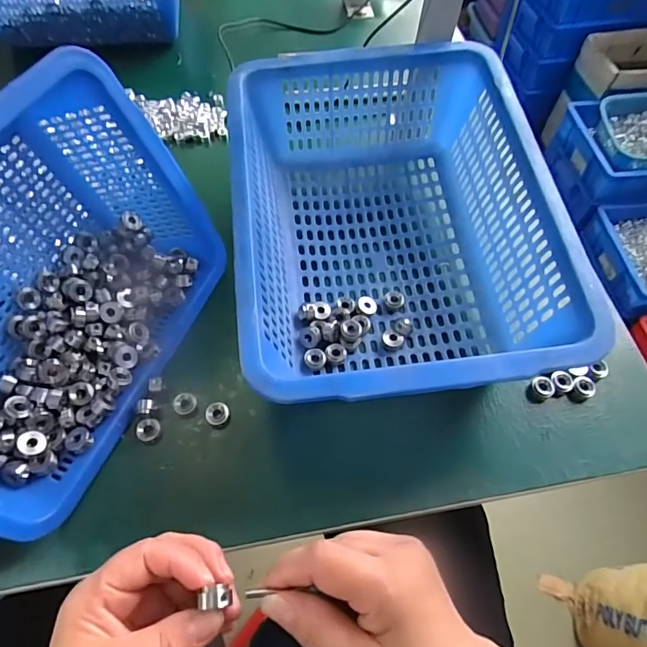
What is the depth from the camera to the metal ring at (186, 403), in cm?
41.6
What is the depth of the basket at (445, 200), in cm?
44.2
